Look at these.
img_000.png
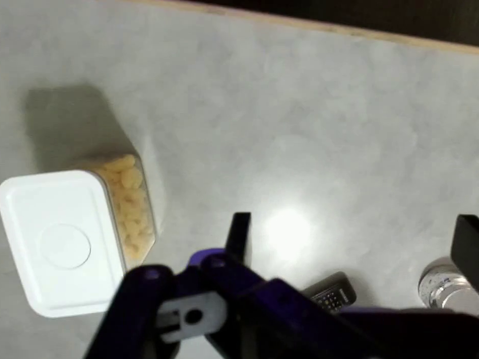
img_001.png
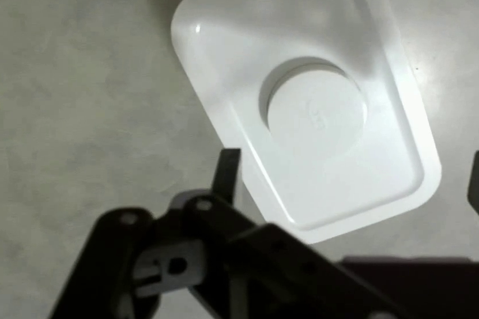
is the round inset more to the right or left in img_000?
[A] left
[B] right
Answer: A
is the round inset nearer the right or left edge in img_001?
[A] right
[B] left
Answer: A
